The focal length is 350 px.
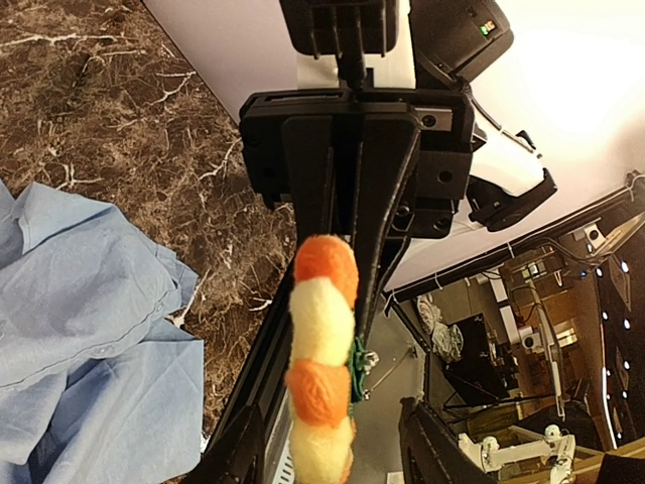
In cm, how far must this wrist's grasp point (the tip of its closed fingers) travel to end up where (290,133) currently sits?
9.8

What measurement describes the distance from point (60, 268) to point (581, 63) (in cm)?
85.3

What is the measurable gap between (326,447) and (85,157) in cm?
45.1

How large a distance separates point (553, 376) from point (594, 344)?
483.3cm

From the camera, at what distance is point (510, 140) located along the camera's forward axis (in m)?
0.314

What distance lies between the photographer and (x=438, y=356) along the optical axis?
3497 mm

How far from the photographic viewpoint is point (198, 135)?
0.566 metres

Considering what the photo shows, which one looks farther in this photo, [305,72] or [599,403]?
[599,403]

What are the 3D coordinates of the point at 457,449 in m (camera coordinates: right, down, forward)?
(0.031, 0.046, 0.063)

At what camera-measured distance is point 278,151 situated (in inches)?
5.20

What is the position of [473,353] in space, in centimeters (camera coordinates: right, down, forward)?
(171.7, 124.9, 342.7)

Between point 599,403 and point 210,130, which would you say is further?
point 599,403

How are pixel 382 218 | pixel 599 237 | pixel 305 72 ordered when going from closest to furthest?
1. pixel 382 218
2. pixel 305 72
3. pixel 599 237

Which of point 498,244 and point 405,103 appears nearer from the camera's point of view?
point 405,103

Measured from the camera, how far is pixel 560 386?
1.670ft

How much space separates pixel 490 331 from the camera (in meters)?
3.687

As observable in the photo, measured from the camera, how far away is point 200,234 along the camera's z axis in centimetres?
48.7

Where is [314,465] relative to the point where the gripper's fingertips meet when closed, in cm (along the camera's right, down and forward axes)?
(-0.3, -1.1, -3.6)

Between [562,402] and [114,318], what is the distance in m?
0.750

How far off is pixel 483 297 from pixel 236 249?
4863 mm

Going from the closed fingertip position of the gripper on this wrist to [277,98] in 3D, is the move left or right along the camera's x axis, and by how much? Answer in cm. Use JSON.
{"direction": "left", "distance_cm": 2.0}

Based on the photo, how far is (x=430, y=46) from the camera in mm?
167

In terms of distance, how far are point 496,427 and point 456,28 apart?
4247 millimetres

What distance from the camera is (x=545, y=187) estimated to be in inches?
14.16

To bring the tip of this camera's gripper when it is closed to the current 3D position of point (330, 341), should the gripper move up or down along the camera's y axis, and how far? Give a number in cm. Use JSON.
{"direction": "up", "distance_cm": 3.6}

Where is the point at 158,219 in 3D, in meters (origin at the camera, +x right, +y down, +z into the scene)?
(-0.215, -0.028, 0.435)

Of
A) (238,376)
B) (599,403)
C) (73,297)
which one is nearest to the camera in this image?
(73,297)
